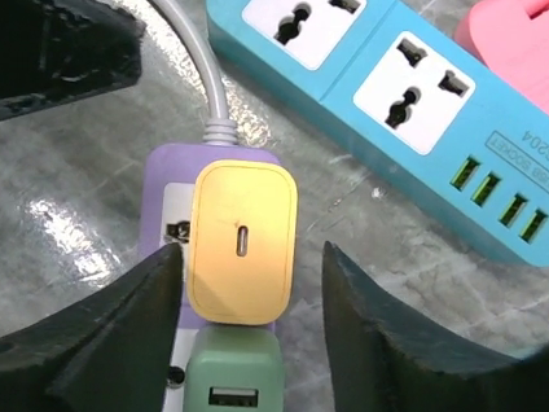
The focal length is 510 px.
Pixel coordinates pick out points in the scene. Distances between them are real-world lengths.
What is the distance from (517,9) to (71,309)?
19.6 centimetres

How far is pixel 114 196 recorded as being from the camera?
203 millimetres

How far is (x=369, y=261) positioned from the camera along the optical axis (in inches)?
8.24

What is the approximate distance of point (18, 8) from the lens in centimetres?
7.5

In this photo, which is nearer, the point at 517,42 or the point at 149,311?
the point at 149,311

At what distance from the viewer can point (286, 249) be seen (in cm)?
13.5

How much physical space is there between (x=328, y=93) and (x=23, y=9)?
11.8 centimetres

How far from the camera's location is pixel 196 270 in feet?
0.438

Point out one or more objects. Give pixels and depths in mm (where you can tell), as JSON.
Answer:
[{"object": "green charger", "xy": [229, 411], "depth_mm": 129}, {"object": "purple power strip", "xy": [163, 174], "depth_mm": 174}, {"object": "blue power strip", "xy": [400, 80], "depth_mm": 181}, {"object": "yellow plug", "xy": [242, 239], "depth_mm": 134}, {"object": "white cord", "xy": [181, 20]}]

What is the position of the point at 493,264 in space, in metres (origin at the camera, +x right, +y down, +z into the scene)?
(0.091, 0.024, 0.213)

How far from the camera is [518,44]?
0.200m

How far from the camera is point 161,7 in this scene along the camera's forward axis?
20.6 centimetres

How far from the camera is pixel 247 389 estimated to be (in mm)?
129

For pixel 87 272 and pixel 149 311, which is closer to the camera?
pixel 149 311

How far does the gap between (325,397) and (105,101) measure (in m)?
0.148

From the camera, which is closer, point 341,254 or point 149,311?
point 149,311

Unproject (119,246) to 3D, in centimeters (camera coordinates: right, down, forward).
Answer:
(-6.2, 1.6, 20.3)

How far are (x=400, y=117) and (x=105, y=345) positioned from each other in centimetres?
13.7
